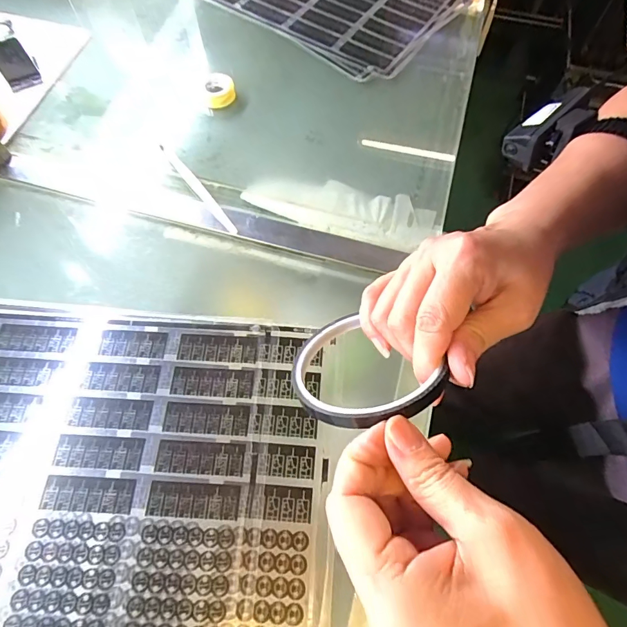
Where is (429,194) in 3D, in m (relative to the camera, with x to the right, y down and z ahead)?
(0.126, -0.130, 0.427)

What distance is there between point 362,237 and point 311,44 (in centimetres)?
31.3

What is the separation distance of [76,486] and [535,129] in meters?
0.44

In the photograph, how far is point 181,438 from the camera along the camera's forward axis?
12.36 inches

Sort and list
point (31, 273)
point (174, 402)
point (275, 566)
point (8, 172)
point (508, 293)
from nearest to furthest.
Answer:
point (508, 293) → point (275, 566) → point (174, 402) → point (8, 172) → point (31, 273)

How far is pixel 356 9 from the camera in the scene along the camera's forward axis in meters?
0.55

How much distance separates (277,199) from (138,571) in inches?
13.58

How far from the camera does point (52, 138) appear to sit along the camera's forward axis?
1.479 feet

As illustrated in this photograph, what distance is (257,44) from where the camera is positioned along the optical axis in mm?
519

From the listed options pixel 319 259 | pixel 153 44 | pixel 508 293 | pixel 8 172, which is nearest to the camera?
pixel 508 293

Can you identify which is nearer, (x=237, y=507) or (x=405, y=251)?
(x=237, y=507)

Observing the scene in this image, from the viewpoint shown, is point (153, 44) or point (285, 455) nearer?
point (285, 455)

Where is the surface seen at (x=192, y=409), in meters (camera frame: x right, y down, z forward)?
(-0.099, 0.079, 0.323)

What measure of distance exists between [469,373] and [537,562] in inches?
3.00

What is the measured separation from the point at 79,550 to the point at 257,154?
1.311 feet

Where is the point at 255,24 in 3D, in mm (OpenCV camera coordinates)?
(-79, -396, 539)

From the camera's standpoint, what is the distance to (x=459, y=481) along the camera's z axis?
158 mm

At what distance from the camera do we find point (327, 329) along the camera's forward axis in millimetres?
247

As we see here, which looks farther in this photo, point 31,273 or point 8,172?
point 31,273

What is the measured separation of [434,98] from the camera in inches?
19.31

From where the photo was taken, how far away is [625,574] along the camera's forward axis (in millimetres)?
453

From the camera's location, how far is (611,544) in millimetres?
476

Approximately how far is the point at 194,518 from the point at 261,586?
0.220ft
